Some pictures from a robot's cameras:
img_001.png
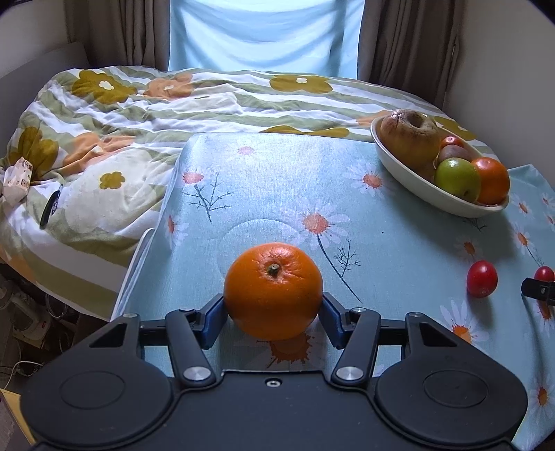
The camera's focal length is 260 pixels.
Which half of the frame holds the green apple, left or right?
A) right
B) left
A
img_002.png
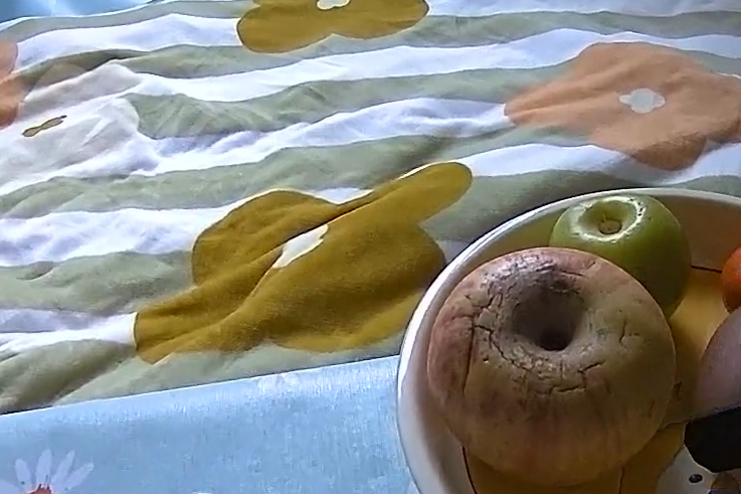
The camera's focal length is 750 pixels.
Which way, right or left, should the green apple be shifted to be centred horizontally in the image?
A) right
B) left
B
